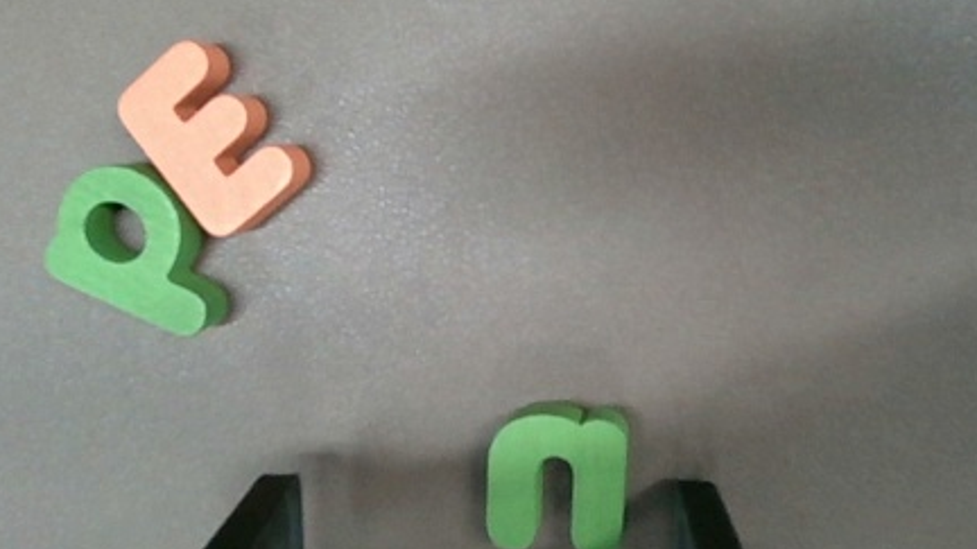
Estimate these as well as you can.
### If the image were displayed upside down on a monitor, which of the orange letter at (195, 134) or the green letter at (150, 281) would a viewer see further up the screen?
The green letter.

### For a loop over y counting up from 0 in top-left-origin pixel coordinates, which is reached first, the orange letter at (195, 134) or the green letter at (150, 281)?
The orange letter.

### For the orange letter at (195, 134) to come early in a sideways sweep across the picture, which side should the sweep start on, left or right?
Left.

